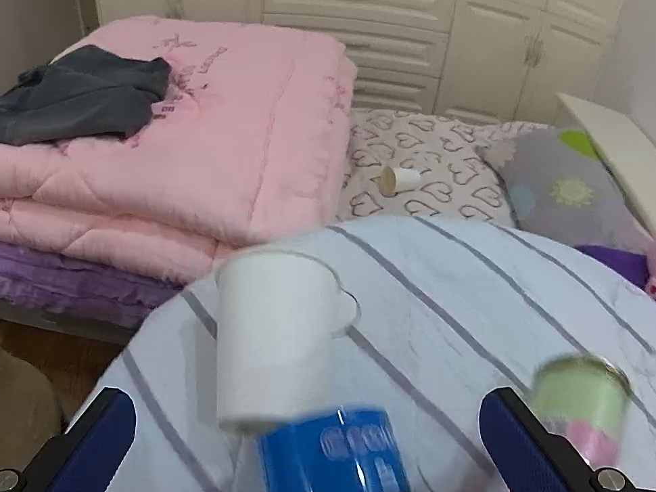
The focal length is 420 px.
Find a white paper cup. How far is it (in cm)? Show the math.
Pixel: (270, 344)
Opposite edges: (216, 341), (333, 341)
Apparent size = 333 - 216 = 117 px
Real size: about 5.9 cm
Distance from the camera = focal length * real size / apparent size = 420 * 5.9 / 117 = 21.2 cm
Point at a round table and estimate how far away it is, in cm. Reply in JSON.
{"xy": [551, 300], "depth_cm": 29.0}
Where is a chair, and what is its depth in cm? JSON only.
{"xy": [4, 407], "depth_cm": 47.6}
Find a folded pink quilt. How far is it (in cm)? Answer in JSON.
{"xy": [179, 151], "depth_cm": 69.3}
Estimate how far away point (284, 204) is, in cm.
70.1
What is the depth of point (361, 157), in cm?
112.8
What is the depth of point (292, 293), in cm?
20.9
